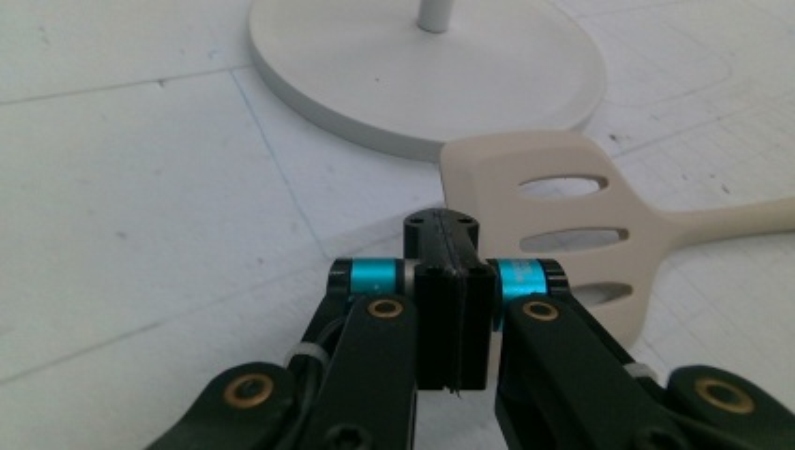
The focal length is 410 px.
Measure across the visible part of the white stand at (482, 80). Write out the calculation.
Actual span ≈ 18.9 cm
Opposite edges: (265, 80), (604, 80)
Span in the image = 604 − 265 = 339 px
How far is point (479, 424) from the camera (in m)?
0.121
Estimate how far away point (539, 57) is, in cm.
24.1
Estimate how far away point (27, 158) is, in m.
0.159
